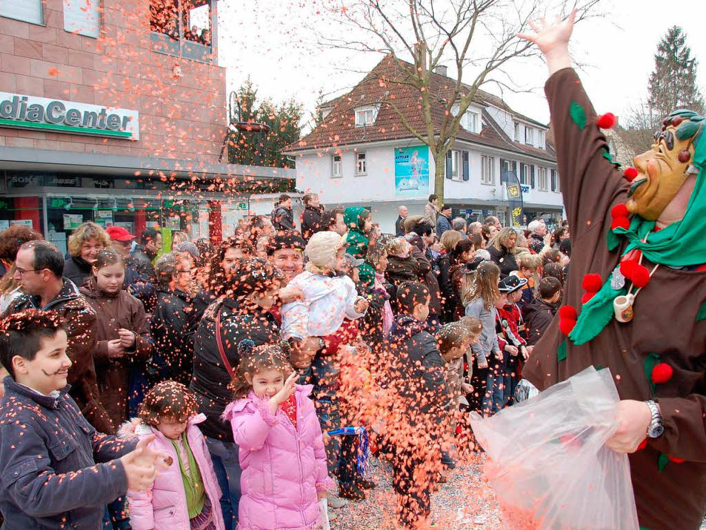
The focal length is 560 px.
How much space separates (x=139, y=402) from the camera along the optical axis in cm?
466

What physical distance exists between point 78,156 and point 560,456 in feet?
40.3

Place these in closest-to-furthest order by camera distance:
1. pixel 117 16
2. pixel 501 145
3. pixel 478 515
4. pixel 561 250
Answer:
1. pixel 478 515
2. pixel 561 250
3. pixel 117 16
4. pixel 501 145

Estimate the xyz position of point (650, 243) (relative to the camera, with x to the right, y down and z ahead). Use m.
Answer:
(1.05, -0.08, 1.98)

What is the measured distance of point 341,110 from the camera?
2917 centimetres

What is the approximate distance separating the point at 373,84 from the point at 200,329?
24085 millimetres

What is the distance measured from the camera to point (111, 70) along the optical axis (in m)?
13.4

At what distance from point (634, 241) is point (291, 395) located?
234 cm

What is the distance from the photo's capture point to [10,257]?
13.8 ft

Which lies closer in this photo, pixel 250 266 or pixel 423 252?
pixel 250 266

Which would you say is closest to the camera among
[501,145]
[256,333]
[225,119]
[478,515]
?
[256,333]

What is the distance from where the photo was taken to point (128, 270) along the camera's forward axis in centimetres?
591

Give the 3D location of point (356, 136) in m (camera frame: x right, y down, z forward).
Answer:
(0.20, -6.78, 29.89)

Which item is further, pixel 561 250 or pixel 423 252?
pixel 561 250

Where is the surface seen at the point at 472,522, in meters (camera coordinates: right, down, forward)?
(0.91, 1.97, 4.30)

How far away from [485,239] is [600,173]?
892 cm

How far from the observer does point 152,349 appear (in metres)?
4.39

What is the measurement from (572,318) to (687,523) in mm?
801

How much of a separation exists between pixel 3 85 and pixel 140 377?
9.87 meters

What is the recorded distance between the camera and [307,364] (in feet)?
15.2

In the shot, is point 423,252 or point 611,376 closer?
point 611,376

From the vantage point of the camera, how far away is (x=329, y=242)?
4.84 m

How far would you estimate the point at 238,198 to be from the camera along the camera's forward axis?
14.8 metres
